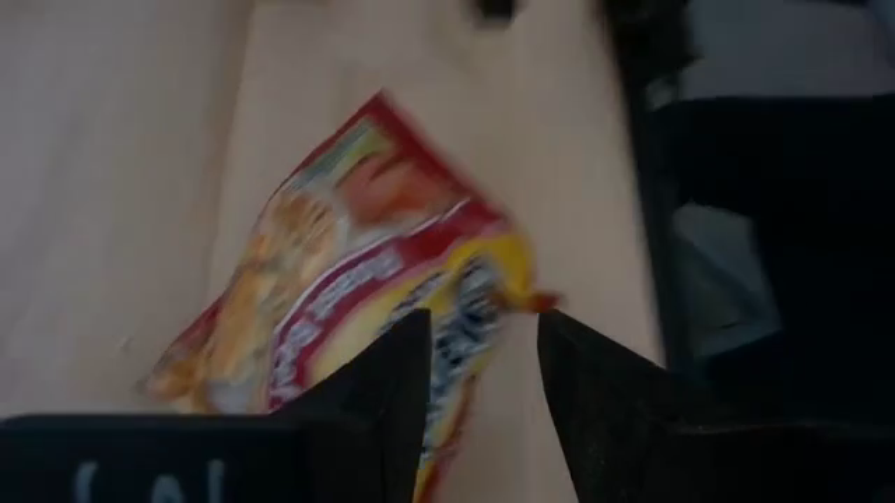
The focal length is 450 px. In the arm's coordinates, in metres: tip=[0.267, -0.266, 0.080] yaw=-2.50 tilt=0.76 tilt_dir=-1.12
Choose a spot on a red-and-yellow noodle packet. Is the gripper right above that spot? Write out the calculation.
Red-and-yellow noodle packet: at (381, 242)
Spot straight below the gripper: (466, 357)
Offset right in the image ~ -0.028 m
Offset up in the image ~ 0.037 m
Image right, in the arm's axes = (cos(yaw), sin(yaw)) = (cos(-2.50), sin(-2.50)) = (-0.801, -0.598)
Image up, in the arm's axes = (-sin(yaw), cos(yaw)) = (0.598, -0.801)
Move = offset right * image right + offset up * image up = -0.028 * (-0.801, -0.598) + 0.037 * (0.598, -0.801) = (0.045, -0.013) m
Goal = tip + move = (0.267, -0.266) + (0.045, -0.013) = (0.312, -0.279) m
Length of the move = sqrt(0.045**2 + (-0.013)**2) = 0.047 m
Lined up (within 0.02 m)? 0.047 >= 0.02, so no
